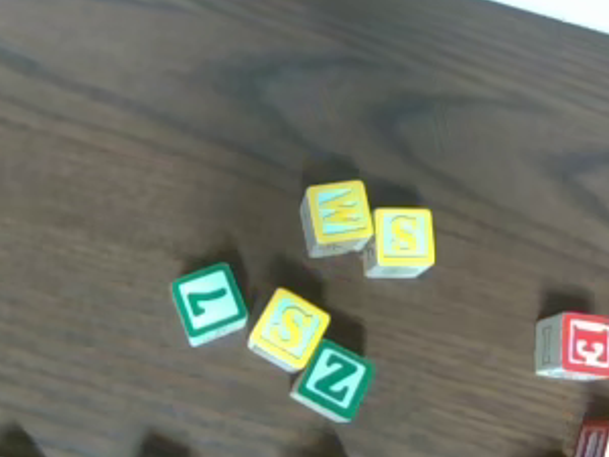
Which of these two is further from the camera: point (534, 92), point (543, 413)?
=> point (534, 92)
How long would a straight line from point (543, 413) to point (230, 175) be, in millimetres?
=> 213 mm
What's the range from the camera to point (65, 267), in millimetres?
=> 340 mm
